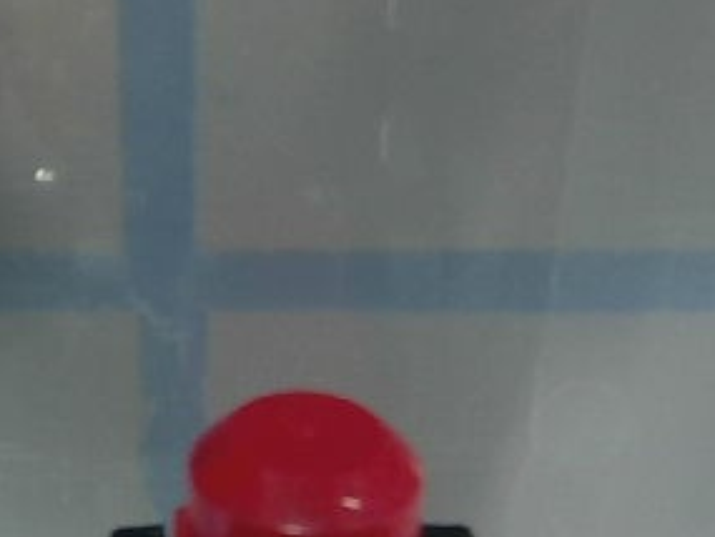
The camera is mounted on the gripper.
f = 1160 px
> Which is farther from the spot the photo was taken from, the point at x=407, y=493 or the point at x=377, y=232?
the point at x=377, y=232
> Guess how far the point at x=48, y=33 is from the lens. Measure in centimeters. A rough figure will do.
14 centimetres
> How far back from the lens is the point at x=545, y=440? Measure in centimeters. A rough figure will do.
18 centimetres
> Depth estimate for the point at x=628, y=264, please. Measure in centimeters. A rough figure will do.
17 centimetres
